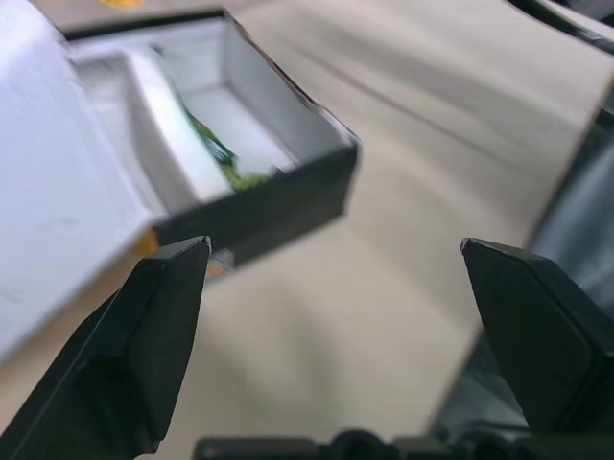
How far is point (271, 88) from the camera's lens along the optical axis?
0.914ft

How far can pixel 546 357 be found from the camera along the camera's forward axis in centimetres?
6.9

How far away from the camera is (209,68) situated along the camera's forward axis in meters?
0.313

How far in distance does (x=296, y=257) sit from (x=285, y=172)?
0.230ft

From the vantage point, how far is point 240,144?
291mm

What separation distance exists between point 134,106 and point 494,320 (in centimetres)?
25.7

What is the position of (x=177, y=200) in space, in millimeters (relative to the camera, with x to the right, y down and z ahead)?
(-77, -18, 226)

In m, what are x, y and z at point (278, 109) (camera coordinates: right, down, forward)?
(-0.020, -0.090, 0.281)

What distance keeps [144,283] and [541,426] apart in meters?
0.080

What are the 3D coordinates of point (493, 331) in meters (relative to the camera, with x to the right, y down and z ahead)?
(0.044, 0.024, 0.088)

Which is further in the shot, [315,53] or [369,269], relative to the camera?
[315,53]

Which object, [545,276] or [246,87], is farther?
[246,87]

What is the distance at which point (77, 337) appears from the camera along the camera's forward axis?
62 millimetres

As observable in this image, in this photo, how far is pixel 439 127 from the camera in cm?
36.0

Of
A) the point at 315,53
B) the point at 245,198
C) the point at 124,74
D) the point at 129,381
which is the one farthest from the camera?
the point at 315,53

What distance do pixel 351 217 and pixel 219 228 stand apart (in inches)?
4.53

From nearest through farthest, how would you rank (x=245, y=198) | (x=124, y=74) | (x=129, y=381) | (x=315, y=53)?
(x=129, y=381) < (x=245, y=198) < (x=124, y=74) < (x=315, y=53)

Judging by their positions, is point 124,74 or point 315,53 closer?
point 124,74

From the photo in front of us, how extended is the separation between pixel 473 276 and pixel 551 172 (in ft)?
1.049

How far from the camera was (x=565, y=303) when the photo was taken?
2.60 inches

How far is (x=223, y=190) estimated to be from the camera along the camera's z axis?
0.205m

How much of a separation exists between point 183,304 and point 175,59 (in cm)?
27.0

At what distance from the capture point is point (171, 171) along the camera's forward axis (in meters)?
0.223
